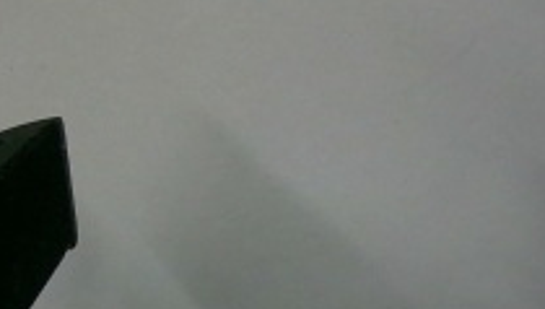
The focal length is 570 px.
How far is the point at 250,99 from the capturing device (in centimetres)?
12.7

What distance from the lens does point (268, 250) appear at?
0.365 feet

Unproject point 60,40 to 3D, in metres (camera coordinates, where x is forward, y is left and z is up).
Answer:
(0.147, 0.055, 0.030)

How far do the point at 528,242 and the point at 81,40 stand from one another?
0.376 feet

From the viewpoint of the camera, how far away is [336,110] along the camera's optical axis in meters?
0.122

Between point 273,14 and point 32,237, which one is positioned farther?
point 273,14

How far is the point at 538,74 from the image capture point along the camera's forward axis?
0.384 feet

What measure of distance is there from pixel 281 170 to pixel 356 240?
0.070ft

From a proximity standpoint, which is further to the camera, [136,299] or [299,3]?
[299,3]

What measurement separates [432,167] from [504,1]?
0.046 m

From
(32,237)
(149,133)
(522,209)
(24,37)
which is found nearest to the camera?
(32,237)

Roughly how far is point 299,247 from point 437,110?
4.1 cm

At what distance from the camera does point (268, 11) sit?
0.453ft

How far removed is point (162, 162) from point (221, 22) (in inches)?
1.55

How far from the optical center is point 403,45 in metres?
0.126

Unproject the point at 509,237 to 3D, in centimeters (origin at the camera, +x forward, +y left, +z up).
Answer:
(10.4, -4.4, -1.5)

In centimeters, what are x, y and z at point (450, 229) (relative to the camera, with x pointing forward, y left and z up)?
(10.6, -3.3, -1.4)

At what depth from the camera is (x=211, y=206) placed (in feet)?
0.386

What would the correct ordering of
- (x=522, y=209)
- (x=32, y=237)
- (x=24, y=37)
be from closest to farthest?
(x=32, y=237) < (x=522, y=209) < (x=24, y=37)

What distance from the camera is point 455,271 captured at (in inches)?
4.05

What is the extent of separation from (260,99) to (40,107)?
5.5 centimetres

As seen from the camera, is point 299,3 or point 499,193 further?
point 299,3

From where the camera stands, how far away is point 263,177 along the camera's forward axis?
118mm
